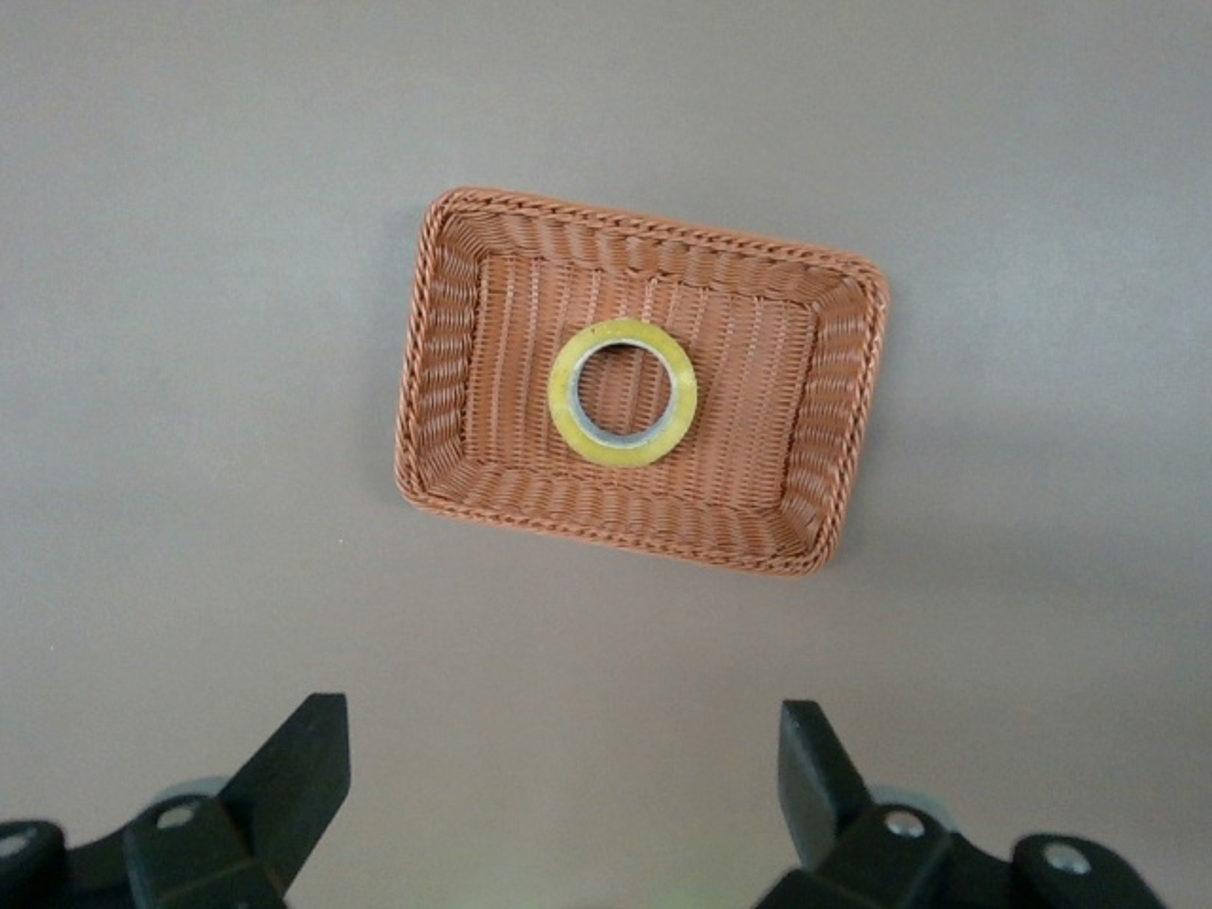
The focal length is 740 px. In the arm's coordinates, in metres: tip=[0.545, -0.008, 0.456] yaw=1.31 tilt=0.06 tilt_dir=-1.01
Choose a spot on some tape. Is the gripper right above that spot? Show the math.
Tape: pixel (599, 445)
Going straight down, the gripper lands at: (622, 468)
Gap right in the image ≈ -0.018 m
Gap up in the image ≈ 0.019 m
Image right, in the arm's axes = (cos(yaw), sin(yaw)) = (cos(1.31), sin(1.31)) = (0.258, 0.966)
Image up, in the arm's axes = (-sin(yaw), cos(yaw)) = (-0.966, 0.258)
Move = gap right × image right + gap up × image up = -0.018 × (0.258, 0.966) + 0.019 × (-0.966, 0.258) = (-0.023, -0.012) m
New position = tip + move = (0.545, -0.008) + (-0.023, -0.012) = (0.522, -0.020) m
Length of the move = √((-0.023)² + (-0.012)²) = 0.026 m
Lined up (within 0.02 m)? 0.026 ≥ 0.02, so no
